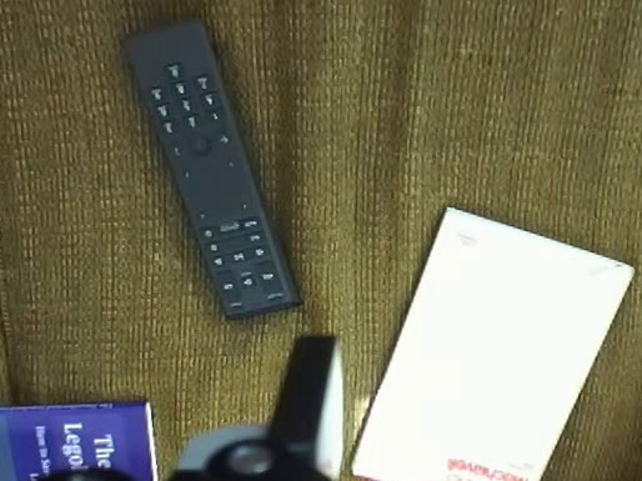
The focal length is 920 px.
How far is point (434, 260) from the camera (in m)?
0.558
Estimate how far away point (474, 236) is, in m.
0.554
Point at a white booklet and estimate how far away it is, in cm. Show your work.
Location: (495, 361)
Opposite edges: (399, 335), (575, 403)
Span in the image = sqrt((575 - 399)^2 + (403 - 335)^2) = 189 px
Real span ≈ 12.6 cm
Distance = focal length * real span / span in the image = 920 * 12.6 / 189 = 61.3 cm
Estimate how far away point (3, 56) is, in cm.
50.7
